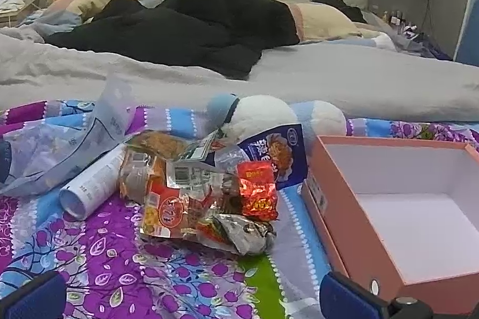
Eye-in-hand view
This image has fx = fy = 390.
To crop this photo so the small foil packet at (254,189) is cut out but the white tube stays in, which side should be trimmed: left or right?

Right.

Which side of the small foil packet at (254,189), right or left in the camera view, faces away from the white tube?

Right.

